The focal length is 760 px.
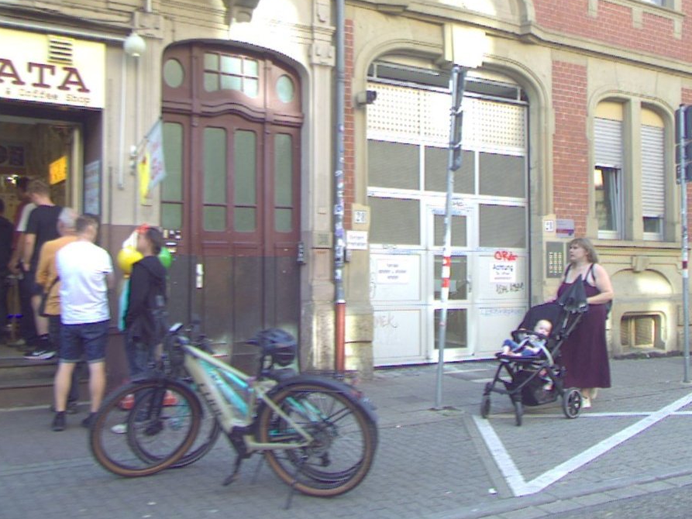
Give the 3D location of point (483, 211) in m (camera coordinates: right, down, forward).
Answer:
(2.03, -0.69, 11.53)

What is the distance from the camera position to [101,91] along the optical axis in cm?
743

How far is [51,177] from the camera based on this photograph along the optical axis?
9.95 meters

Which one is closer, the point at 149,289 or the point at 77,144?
the point at 149,289

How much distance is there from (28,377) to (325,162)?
398 centimetres

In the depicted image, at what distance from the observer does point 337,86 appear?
8894 mm

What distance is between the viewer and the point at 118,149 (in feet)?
24.7

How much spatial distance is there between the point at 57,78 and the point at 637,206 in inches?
357

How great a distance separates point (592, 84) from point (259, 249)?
5.96 metres

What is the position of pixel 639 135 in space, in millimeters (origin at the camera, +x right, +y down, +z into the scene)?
(4663, -1920, 12472)

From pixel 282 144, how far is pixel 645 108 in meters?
6.52

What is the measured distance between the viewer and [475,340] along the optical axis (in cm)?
1056

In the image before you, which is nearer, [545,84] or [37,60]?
[37,60]

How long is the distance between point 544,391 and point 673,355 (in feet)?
17.3

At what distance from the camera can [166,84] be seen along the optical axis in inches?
314

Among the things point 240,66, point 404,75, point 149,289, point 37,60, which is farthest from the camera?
point 404,75

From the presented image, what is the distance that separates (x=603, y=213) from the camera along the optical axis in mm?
12227

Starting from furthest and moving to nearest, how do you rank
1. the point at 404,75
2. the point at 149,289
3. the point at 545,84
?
the point at 545,84, the point at 404,75, the point at 149,289

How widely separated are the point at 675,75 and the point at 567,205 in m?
3.38

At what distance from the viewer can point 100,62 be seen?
7.39m

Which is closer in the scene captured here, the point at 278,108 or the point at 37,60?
the point at 37,60

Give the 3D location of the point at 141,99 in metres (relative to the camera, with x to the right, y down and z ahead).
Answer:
(-2.09, -1.56, 7.61)

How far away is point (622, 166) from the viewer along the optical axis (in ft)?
39.4
